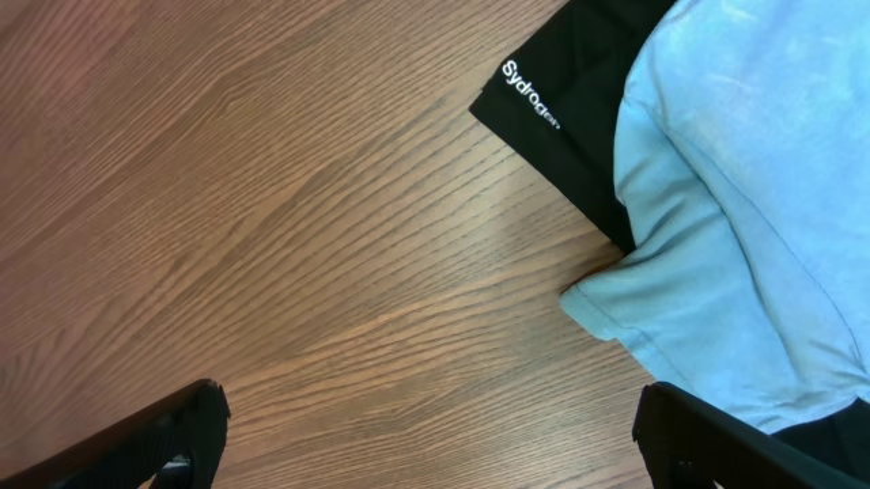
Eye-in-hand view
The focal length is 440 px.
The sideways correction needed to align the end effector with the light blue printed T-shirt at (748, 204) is 17.0 cm right.
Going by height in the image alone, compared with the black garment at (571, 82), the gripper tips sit lower.
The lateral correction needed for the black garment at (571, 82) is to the right.
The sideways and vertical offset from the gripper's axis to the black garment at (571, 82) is 8.2 cm right and 4.9 cm up.
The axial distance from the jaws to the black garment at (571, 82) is 20.7 cm.
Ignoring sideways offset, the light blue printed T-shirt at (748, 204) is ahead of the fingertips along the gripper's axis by 15.2 cm.
